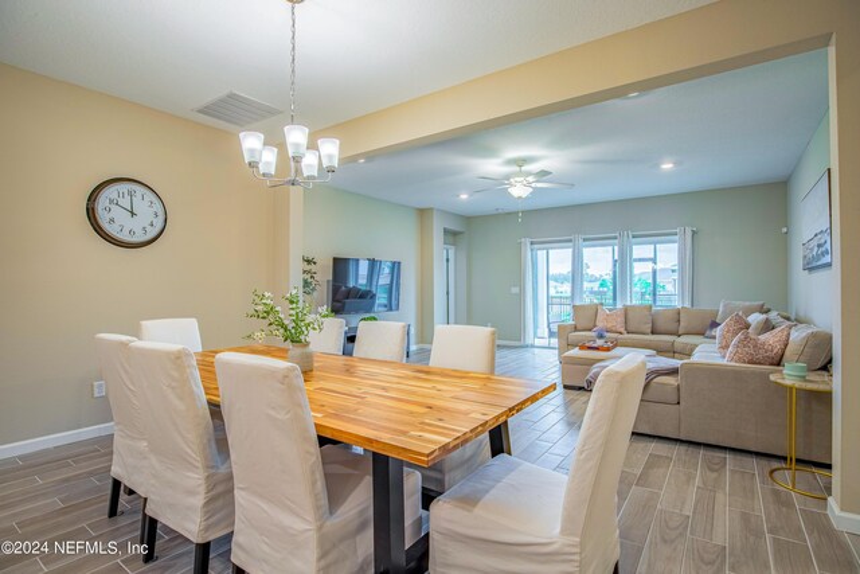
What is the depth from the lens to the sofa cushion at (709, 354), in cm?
447.3
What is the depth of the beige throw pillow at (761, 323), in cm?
425.8
